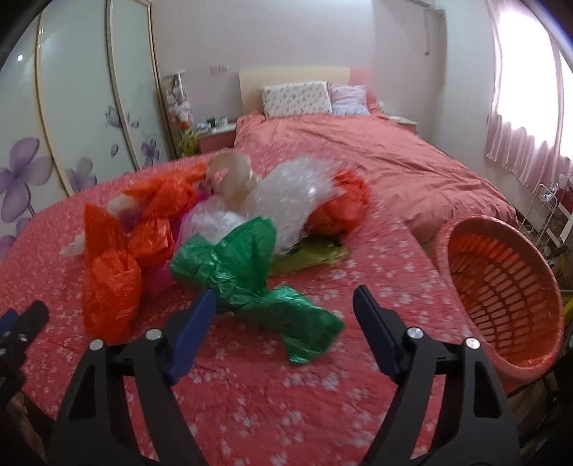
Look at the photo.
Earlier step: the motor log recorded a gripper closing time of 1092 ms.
How much distance separates the camera from the spot at pixel (203, 143)?
=> 6.3 ft
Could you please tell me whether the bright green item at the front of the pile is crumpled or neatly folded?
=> It is crumpled.
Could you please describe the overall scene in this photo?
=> This is a bedroom with a bed covered in a reddish, flower-patterned spread, and a pile of crumpled orange, white and green items that look like bags or cloths lies on it. A large reddish-brown basin is on the right, and pillows rest at the head of the bed. Dark gripper fingers are visible along the bottom of the view.
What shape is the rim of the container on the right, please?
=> The container's rim is round.
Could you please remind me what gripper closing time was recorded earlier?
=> 1092 ms
